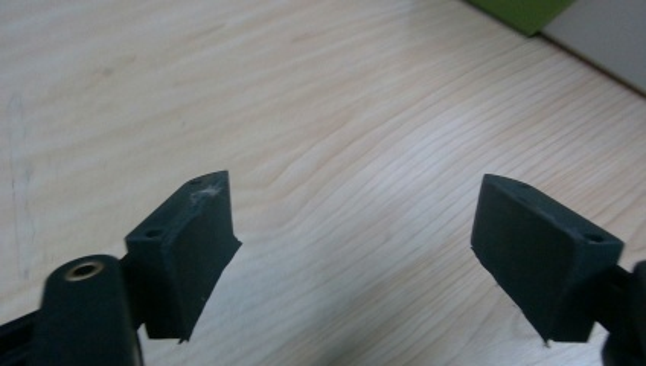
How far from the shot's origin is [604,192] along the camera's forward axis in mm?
159

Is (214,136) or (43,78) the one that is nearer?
(214,136)

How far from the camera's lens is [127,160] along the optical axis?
0.638ft

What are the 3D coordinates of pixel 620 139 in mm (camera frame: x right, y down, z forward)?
(159, -23, 175)

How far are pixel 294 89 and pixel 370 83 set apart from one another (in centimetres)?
5.0

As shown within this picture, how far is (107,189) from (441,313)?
182mm

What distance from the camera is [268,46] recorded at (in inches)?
9.69

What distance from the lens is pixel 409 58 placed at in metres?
0.226

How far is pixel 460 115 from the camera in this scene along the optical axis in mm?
194

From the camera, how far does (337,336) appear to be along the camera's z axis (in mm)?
134

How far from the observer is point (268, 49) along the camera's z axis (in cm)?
24.4

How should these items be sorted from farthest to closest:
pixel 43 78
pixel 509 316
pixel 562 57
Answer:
pixel 43 78
pixel 562 57
pixel 509 316

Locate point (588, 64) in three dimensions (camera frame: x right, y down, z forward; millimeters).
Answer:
(169, -75, 209)

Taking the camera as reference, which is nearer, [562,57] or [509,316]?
[509,316]

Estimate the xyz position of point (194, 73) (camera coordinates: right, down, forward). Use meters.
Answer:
(-0.092, -0.078, 0.236)

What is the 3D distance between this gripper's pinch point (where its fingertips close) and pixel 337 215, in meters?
0.053

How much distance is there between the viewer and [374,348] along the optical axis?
13.0cm

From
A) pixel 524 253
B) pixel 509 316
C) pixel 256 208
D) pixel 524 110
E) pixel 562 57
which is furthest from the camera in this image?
pixel 562 57

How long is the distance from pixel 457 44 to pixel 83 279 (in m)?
0.247

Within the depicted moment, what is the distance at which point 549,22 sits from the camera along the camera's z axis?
212 millimetres

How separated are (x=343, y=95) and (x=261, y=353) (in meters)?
0.152

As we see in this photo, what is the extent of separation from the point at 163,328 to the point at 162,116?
0.175 m

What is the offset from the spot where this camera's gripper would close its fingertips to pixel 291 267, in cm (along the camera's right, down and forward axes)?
(-2.4, 3.1, 3.9)

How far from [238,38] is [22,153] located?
0.162 meters

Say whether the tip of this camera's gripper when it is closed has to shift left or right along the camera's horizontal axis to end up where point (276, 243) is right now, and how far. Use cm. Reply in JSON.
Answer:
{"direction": "left", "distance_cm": 3.2}

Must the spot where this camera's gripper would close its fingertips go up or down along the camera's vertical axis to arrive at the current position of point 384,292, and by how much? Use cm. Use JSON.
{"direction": "down", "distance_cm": 3.9}

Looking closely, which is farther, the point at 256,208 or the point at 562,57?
the point at 562,57
